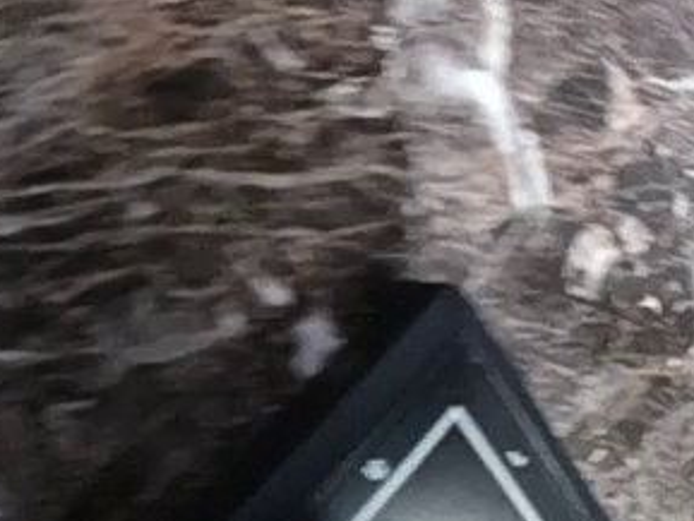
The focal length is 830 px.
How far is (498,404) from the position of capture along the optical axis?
0.425ft

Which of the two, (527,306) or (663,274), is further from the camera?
(663,274)

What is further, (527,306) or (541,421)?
(527,306)

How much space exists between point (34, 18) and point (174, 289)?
0.045 m

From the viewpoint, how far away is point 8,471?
10.5cm

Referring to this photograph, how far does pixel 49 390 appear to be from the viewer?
4.28 inches

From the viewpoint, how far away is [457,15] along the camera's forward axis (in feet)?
0.487

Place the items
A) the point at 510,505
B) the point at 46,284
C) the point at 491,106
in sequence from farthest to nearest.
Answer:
the point at 491,106 → the point at 510,505 → the point at 46,284

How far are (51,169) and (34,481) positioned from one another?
0.044 m

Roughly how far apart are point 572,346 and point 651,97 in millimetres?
62

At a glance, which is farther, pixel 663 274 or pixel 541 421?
pixel 663 274

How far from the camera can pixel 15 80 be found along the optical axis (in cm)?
10.7

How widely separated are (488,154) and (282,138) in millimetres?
43

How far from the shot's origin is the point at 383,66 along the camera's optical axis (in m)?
0.139

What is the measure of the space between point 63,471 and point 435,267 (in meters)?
0.071

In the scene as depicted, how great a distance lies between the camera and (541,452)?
0.134 metres

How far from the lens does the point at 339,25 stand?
135 mm

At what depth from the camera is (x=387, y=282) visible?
13.9 cm

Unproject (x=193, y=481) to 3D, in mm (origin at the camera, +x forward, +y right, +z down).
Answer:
(120, -22, 33)

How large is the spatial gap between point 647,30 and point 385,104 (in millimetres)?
80

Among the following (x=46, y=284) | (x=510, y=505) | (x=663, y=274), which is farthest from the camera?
(x=663, y=274)

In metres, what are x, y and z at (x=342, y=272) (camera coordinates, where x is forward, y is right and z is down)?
(0.134, -0.001, 0.002)

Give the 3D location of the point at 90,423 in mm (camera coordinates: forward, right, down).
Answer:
(112, -36, 24)
